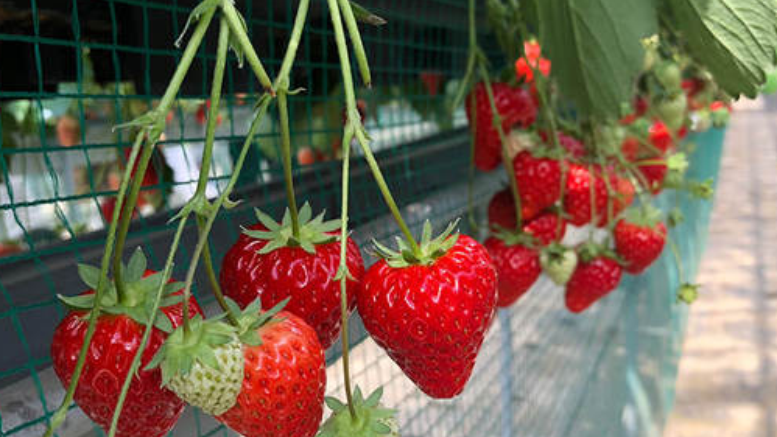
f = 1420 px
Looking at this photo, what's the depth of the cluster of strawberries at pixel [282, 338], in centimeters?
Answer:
37.1
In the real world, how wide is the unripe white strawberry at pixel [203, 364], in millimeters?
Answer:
21
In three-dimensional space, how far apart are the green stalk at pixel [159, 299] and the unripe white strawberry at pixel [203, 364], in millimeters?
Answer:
22
